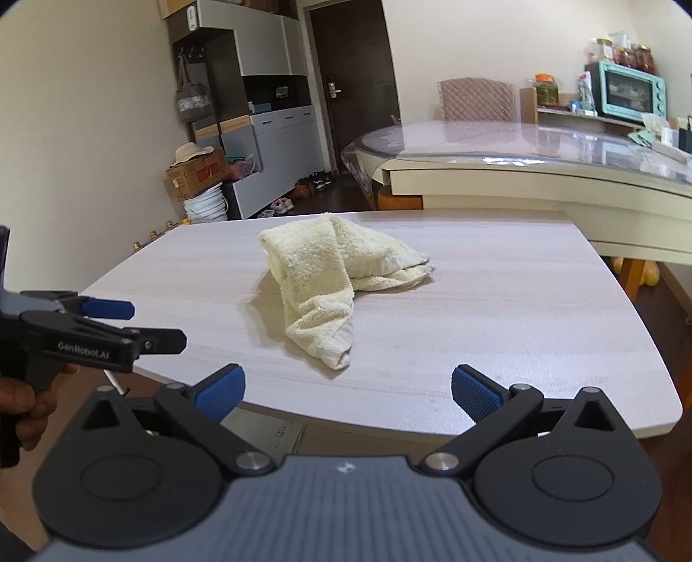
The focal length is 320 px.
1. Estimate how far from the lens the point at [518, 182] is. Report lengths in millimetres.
The camera is 416 millimetres from the point at [518, 182].
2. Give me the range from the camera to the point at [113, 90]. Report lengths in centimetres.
I'd estimate 133.4 centimetres.
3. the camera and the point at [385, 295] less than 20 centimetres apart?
no
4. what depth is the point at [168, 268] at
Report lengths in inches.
Approximately 18.3 inches.
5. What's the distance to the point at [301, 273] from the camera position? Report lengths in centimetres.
26.2 centimetres.
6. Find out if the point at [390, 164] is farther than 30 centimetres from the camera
yes
